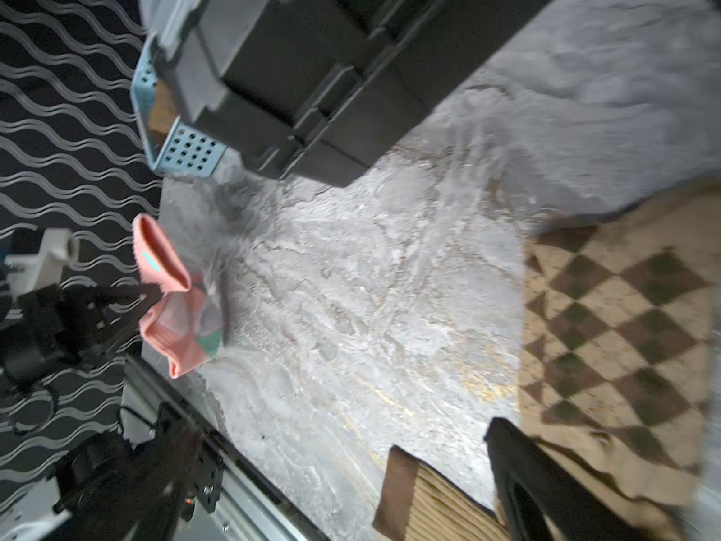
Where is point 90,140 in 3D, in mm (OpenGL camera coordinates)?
(-532, 239, -565)

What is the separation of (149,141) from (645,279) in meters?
0.59

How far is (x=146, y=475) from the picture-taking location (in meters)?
0.07

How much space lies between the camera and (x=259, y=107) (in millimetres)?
188

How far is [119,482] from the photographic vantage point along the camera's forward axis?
0.219 ft

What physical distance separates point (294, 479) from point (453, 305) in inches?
10.41

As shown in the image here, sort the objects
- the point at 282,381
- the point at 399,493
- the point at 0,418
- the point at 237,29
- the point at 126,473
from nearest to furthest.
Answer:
the point at 126,473, the point at 237,29, the point at 399,493, the point at 282,381, the point at 0,418

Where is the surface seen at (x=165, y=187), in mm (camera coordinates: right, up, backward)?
(-402, 160, -601)

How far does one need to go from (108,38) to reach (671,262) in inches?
34.50

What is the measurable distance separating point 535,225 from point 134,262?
0.77 metres

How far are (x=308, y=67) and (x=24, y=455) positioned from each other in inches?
34.02

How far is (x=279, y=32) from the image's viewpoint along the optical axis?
0.522 feet

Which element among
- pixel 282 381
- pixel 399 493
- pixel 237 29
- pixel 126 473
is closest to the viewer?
pixel 126 473

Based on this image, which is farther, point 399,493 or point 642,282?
point 399,493

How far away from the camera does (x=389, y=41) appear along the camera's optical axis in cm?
17.9

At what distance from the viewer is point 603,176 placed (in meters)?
0.20

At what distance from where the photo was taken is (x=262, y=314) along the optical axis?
0.39m

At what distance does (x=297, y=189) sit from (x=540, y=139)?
0.25 metres

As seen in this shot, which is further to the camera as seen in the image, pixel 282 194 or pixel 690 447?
pixel 282 194

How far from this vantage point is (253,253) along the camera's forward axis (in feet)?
1.35

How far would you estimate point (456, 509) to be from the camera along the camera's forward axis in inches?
9.45

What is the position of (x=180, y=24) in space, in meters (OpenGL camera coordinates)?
(-0.105, 0.134, -0.169)

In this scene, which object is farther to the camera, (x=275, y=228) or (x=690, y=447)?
(x=275, y=228)
